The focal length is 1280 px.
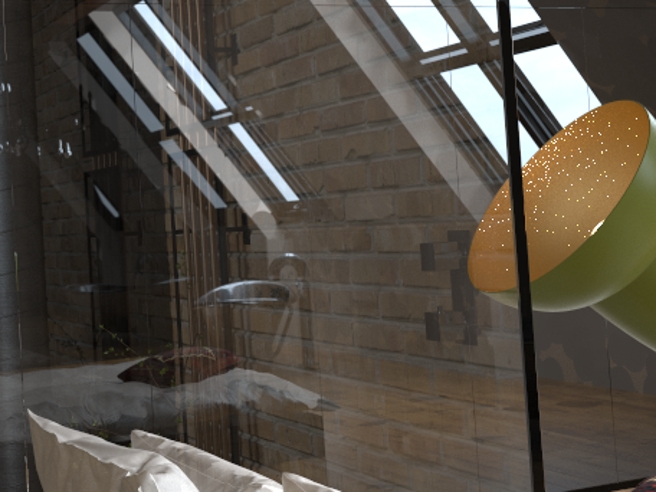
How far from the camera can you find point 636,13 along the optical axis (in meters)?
5.51

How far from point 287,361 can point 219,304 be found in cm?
16

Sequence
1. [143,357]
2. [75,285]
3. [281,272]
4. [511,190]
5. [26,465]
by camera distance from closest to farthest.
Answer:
[511,190], [281,272], [143,357], [75,285], [26,465]

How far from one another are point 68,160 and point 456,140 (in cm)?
99

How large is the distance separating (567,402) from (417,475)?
4539mm

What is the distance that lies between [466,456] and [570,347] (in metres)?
4.59

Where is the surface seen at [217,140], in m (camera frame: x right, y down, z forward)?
(-0.10, -0.10, 1.21)

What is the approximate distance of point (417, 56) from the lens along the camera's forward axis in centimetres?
86

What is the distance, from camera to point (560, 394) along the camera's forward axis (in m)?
5.31

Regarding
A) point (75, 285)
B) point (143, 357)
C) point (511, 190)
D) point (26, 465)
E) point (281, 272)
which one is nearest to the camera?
point (511, 190)

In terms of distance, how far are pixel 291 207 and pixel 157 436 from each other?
0.47 meters

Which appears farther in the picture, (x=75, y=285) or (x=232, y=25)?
(x=75, y=285)

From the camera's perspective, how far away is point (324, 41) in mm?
990

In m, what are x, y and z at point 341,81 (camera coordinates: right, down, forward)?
(0.01, -0.13, 0.97)

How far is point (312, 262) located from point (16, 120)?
108 centimetres

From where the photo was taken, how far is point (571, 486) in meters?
5.33

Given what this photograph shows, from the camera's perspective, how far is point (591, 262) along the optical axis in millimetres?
903

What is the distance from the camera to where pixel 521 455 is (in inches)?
31.1

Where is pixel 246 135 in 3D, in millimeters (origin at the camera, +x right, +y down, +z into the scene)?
(-73, -99, 1144)

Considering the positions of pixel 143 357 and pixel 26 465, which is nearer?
pixel 143 357

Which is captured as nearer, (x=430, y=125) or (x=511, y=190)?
(x=511, y=190)

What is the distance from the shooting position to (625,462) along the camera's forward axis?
545 cm

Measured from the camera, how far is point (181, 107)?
1.29 m
